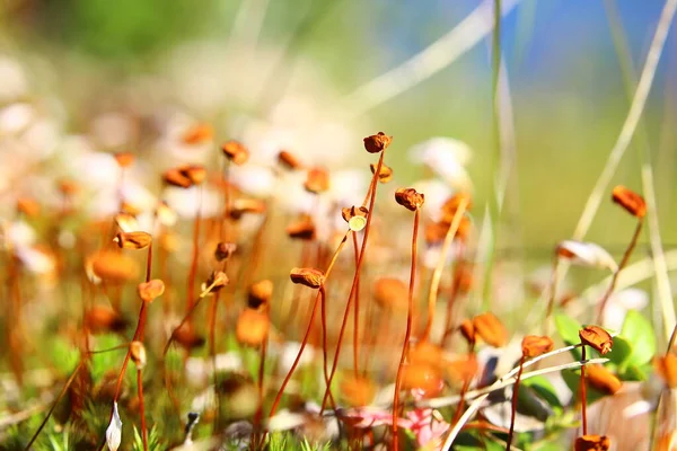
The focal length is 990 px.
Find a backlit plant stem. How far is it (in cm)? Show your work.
Position in the image: (357, 273)
Opposite edges: (323, 410), (384, 151)
Span in the image = √((384 - 323)² + (410 - 151)²) = 266 px
Physical span ≈ 3.8 cm
Depth = focal length × physical span / span in the image = 990 × 3.8 / 266 = 14.1 cm
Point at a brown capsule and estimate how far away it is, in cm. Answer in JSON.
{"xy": [114, 266], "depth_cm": 14.8}
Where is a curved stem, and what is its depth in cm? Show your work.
Position in the image: (194, 255)
Opposite edges: (188, 310), (200, 186)
Span in the image = √((200 - 188)² + (310 - 186)²) = 125 px
Physical span ≈ 2.0 cm
Depth = focal length × physical span / span in the image = 990 × 2.0 / 125 = 15.8 cm
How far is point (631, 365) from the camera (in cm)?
14.7
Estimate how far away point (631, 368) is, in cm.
14.7
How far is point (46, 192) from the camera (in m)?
0.217
